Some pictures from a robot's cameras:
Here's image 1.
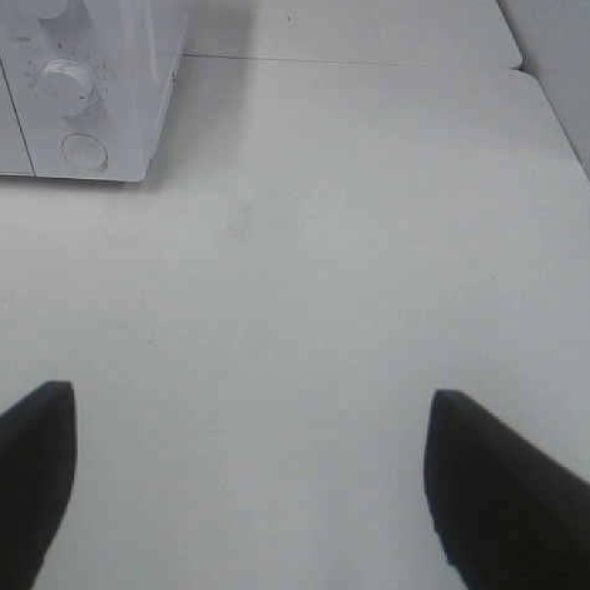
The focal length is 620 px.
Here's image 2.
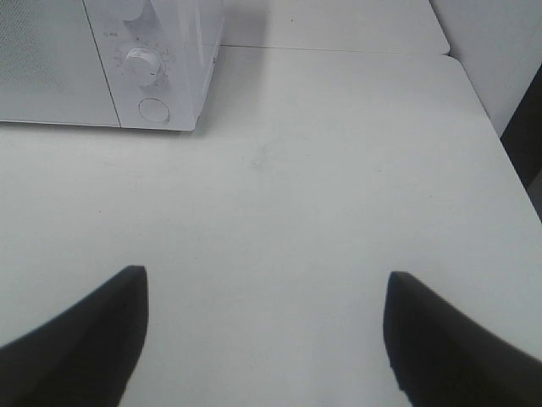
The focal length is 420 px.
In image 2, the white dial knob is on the left.
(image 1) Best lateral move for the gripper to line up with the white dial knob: left.
